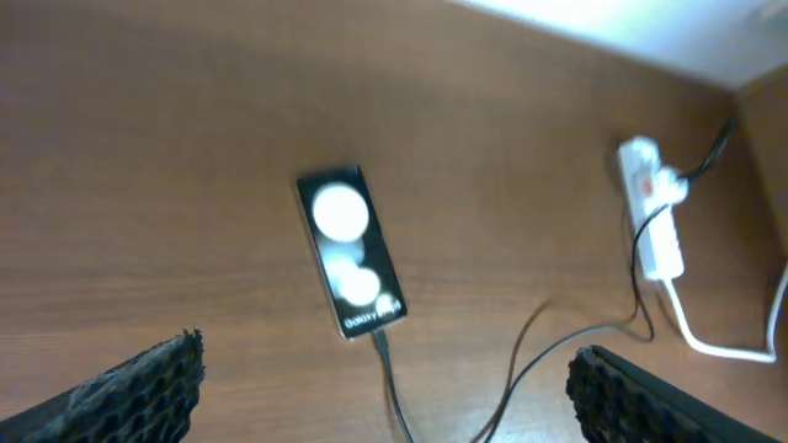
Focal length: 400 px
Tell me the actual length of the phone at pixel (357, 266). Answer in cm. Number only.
16.0
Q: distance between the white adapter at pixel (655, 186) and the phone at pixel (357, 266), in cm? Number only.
43.4
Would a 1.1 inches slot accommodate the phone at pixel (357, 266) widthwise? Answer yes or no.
no
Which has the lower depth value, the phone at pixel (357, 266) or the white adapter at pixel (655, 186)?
phone
